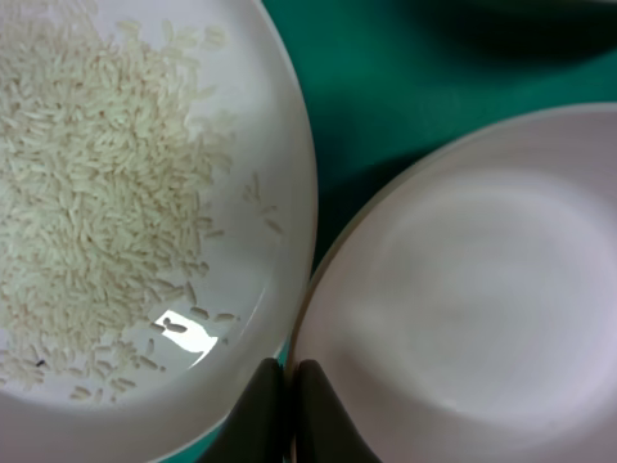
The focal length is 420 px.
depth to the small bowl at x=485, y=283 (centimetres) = 12.0
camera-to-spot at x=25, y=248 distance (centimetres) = 12.9
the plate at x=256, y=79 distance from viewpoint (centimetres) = 12.2
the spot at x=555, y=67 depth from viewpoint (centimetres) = 11.5
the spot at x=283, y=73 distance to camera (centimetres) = 12.3
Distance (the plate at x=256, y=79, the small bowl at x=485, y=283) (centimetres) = 8.9
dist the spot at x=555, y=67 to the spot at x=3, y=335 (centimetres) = 19.7
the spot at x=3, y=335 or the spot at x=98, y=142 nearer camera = spot at x=98, y=142
